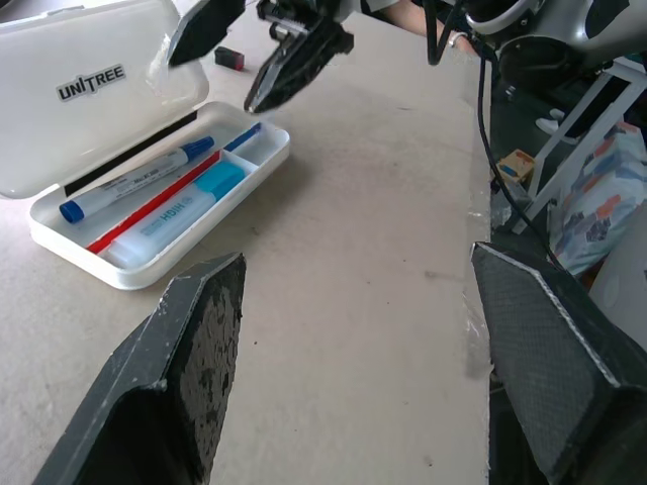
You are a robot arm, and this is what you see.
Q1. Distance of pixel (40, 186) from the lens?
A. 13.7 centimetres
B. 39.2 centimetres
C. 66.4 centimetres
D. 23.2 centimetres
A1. D.

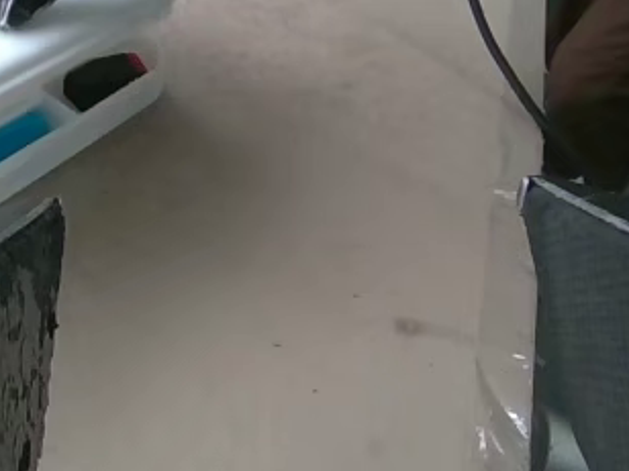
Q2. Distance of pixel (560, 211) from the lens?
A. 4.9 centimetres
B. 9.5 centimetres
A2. B.

